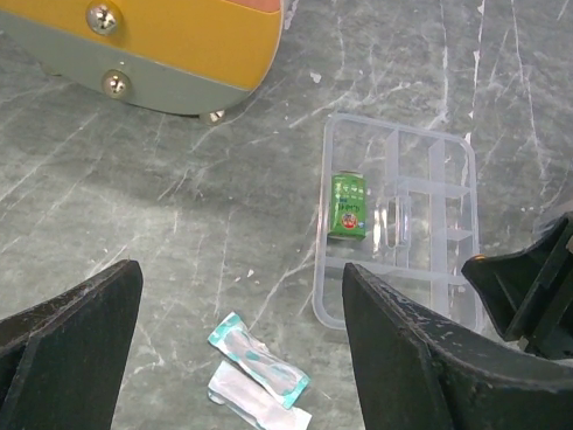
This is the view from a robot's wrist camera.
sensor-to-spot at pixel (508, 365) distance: 0.074 m
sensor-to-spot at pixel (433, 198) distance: 0.473 m
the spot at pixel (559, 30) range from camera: 0.597 m
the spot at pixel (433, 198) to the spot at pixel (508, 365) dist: 0.418 m
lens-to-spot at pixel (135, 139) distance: 0.418 m
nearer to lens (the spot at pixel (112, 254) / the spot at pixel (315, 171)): the spot at pixel (112, 254)
